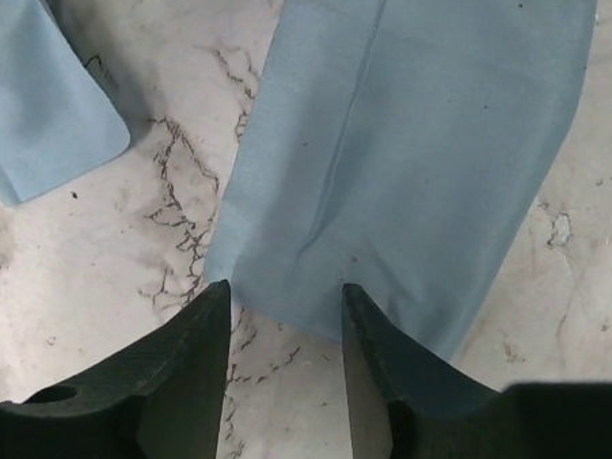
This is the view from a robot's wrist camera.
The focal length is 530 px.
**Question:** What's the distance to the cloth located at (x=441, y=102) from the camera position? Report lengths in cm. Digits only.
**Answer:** 13.6

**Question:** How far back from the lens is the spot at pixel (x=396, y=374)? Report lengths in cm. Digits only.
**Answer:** 8.4

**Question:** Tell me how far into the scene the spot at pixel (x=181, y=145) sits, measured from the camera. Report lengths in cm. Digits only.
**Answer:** 15.2

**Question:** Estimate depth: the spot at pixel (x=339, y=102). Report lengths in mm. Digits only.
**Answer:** 141

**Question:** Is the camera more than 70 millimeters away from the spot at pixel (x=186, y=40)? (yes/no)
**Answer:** Yes

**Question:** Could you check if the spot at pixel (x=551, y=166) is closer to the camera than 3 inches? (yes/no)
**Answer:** No

